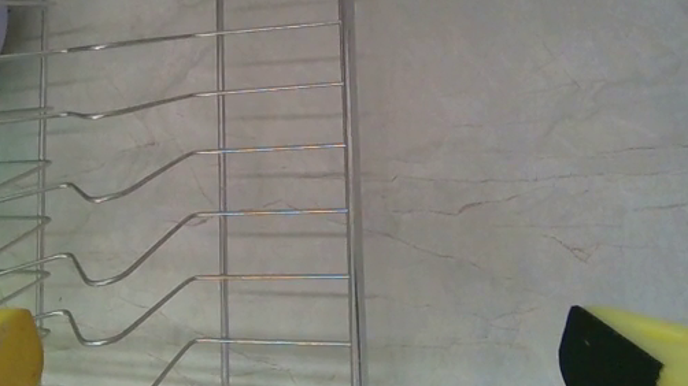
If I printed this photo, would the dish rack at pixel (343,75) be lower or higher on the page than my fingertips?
higher

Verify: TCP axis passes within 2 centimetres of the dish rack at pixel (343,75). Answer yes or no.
no

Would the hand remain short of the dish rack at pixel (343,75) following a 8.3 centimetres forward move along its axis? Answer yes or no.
yes

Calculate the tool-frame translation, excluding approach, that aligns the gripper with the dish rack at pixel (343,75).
2.4 centimetres to the right / 2.4 centimetres down

